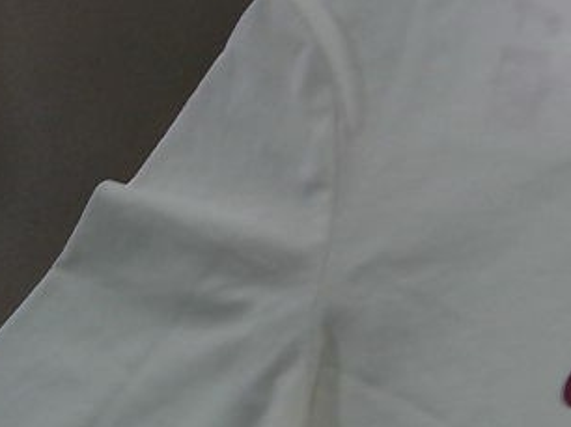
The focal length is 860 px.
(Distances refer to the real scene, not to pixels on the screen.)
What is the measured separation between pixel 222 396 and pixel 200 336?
2.6 centimetres

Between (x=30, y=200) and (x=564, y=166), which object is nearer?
(x=564, y=166)

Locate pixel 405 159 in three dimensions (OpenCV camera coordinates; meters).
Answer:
(0.045, -0.020, 0.327)

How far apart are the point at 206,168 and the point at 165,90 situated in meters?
0.043

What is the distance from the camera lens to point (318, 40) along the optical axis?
352 mm

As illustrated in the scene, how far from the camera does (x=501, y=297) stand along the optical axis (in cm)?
30.4

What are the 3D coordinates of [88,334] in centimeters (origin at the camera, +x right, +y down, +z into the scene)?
(-8.3, 5.1, 36.0)

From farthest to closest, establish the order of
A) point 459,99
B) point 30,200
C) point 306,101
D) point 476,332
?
point 30,200, point 306,101, point 459,99, point 476,332

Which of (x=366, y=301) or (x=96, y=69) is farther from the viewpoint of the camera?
(x=96, y=69)

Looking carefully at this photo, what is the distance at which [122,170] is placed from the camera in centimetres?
37.2

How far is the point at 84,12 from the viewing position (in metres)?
0.397

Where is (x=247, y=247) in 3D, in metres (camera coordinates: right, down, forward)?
(-0.015, 0.013, 0.343)

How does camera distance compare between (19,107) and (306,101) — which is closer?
(306,101)

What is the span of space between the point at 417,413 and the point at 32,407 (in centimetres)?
16.4

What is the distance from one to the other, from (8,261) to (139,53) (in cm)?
11.0

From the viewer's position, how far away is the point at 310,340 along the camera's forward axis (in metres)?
0.325

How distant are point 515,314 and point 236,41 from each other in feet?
0.529

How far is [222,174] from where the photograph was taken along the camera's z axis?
35.4 centimetres

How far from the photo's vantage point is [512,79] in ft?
1.052

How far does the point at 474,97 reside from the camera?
1.063 ft

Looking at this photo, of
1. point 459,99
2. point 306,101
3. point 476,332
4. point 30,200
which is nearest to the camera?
point 476,332

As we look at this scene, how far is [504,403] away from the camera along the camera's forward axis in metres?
0.294

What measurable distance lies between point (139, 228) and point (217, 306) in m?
0.051
